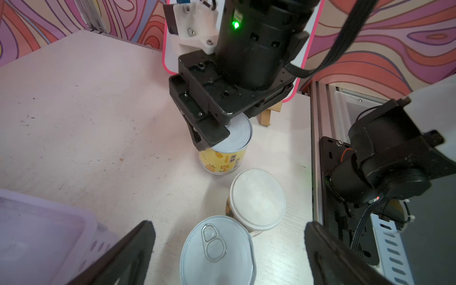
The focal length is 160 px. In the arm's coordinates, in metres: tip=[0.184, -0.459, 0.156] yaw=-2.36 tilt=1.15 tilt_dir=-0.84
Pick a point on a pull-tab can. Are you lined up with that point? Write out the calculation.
Pull-tab can: at (217, 254)
Going straight down, the gripper lands at: (220, 249)
Gap right in the picture ≈ -0.003 m
Gap up in the picture ≈ -0.004 m
Picture right, in the arm's axes = (cos(yaw), sin(yaw)) = (cos(-2.36), sin(-2.36)) = (-0.710, -0.704)
Picture up, in the arm's axes = (-sin(yaw), cos(yaw)) = (0.704, -0.710)
Move = gap right · picture right + gap up · picture up = -0.003 · (-0.710, -0.704) + (-0.004) · (0.704, -0.710) = (-0.001, 0.005) m
Goal = tip + move = (0.184, -0.459) + (-0.001, 0.005) = (0.183, -0.454) m
Distance to move = √((-0.001)² + 0.005²) = 0.005 m
Lined up (within 0.02 m)? 0.005 < 0.02, so yes
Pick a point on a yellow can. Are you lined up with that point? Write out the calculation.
Yellow can: at (223, 160)
Going straight down, the gripper lands at: (220, 249)
Gap right in the picture ≈ 0.002 m
Gap up in the picture ≈ 0.090 m
Picture right, in the arm's axes = (cos(yaw), sin(yaw)) = (cos(-2.36), sin(-2.36)) = (-0.710, -0.704)
Picture up, in the arm's axes = (-sin(yaw), cos(yaw)) = (0.704, -0.710)
Move = gap right · picture right + gap up · picture up = 0.002 · (-0.710, -0.704) + 0.090 · (0.704, -0.710) = (0.062, -0.065) m
Goal = tip + move = (0.184, -0.459) + (0.062, -0.065) = (0.246, -0.524) m
Distance to move = √(0.062² + (-0.065)²) = 0.090 m
Lined up (within 0.02 m)? 0.090 ≥ 0.02, so no
